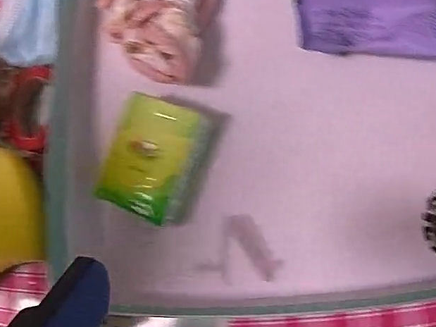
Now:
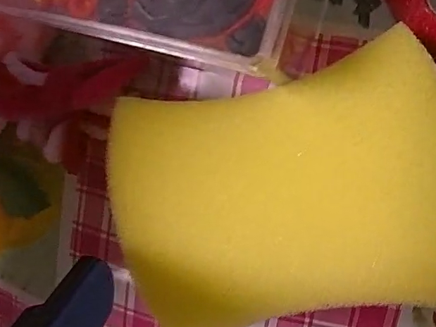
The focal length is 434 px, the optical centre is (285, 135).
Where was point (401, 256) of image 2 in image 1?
[1, 234]
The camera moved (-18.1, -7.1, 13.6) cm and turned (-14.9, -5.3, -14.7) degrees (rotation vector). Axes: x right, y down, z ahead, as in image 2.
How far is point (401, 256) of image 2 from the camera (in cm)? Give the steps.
In image 1: (1, 234)
Lens distortion: too large to triangulate
Depth by eye ~ 9.9 cm
